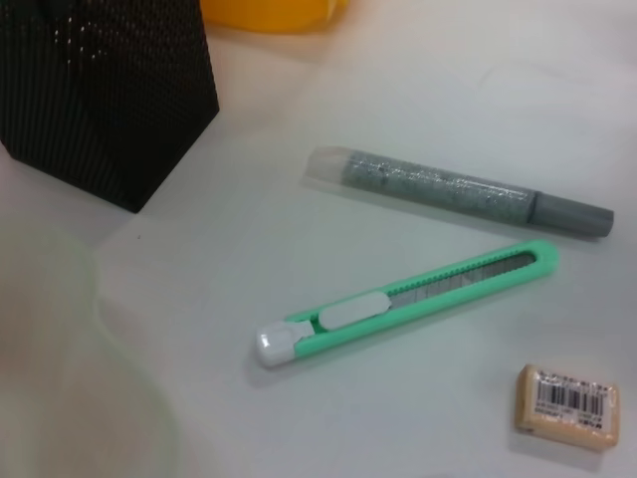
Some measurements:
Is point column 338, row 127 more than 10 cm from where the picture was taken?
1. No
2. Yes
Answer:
2
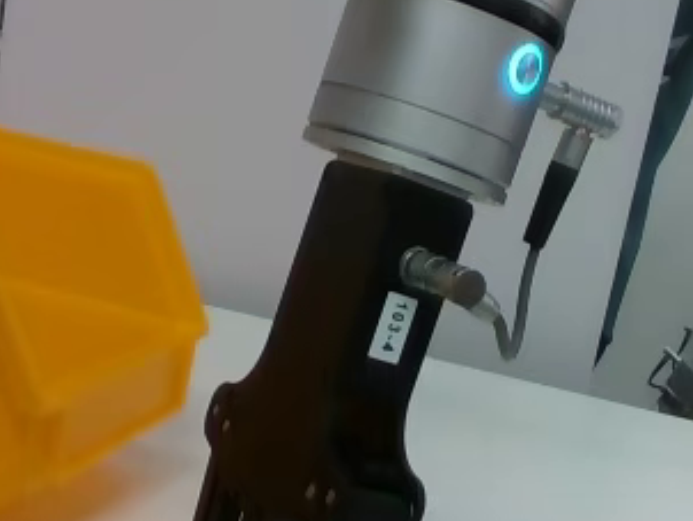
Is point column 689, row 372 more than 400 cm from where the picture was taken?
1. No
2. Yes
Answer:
1
